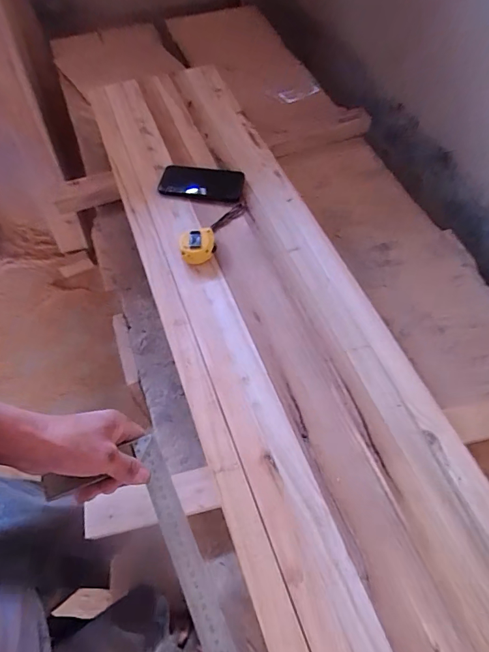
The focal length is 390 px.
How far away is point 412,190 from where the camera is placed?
1042mm

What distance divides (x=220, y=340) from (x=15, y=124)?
4.692 feet

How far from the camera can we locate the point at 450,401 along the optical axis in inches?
23.82

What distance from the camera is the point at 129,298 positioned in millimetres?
752

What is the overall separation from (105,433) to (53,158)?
1499mm

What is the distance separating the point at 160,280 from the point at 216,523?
1.250 ft

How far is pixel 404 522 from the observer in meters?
0.45

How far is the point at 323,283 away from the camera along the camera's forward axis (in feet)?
2.05

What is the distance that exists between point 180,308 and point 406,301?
41.8 centimetres

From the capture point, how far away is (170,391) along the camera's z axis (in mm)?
640

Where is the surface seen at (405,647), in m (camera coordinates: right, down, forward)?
(0.165, 0.329, 0.396)

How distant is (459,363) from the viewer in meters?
0.66

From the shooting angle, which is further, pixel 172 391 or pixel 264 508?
pixel 172 391

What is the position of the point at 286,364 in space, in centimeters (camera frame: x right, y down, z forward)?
(6.0, 5.6, 55.6)

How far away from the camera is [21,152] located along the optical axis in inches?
58.91

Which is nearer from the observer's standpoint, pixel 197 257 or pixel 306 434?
pixel 306 434

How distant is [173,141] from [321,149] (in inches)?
14.11

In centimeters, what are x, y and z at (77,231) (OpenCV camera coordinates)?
(-72.0, -40.5, 166.4)

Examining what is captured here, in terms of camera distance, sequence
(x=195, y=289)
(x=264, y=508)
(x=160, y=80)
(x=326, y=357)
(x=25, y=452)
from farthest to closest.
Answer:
(x=160, y=80)
(x=195, y=289)
(x=326, y=357)
(x=264, y=508)
(x=25, y=452)

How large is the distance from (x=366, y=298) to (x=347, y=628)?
42.3 centimetres

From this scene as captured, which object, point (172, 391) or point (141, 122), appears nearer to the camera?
point (172, 391)

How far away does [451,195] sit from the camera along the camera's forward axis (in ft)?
2.88

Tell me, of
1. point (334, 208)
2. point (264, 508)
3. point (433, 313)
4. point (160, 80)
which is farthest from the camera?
point (160, 80)
